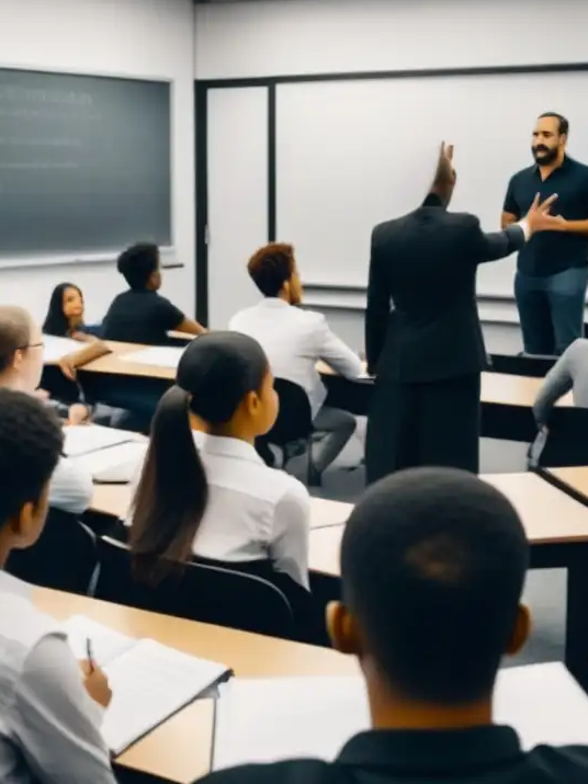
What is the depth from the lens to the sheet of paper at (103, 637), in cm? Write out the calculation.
Opposite edges: (63, 621), (126, 650)
Physical size parallel to the image plane ~ 11.8 cm
Apparent size = sqrt((126 - 63)**2 + (650 - 621)**2) = 69 px
Focal length ~ 1090 px
Distance from the camera = focal length * physical size / apparent size = 1090 * 11.8 / 69 = 186.4 cm
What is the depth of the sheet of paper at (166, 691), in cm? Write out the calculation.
Opposite edges: (108, 748), (224, 665)
Physical size parallel to the image plane ~ 22.4 cm
Apparent size = sqrt((224 - 108)**2 + (748 - 665)**2) = 143 px
Distance from the camera = focal length * physical size / apparent size = 1090 * 22.4 / 143 = 170.7 cm
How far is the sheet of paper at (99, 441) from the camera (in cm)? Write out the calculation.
Opposite edges: (63, 446), (146, 437)
Physical size parallel to the image plane ~ 25.1 cm
Apparent size = sqrt((146 - 63)**2 + (446 - 437)**2) = 83 px
Distance from the camera = focal length * physical size / apparent size = 1090 * 25.1 / 83 = 329.6 cm
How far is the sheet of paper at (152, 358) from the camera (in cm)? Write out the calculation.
Opposite edges: (122, 355), (180, 358)
Physical size parallel to the image plane ~ 25.6 cm
Apparent size = sqrt((180 - 122)**2 + (358 - 355)**2) = 58 px
Distance from the camera = focal length * physical size / apparent size = 1090 * 25.6 / 58 = 481.1 cm
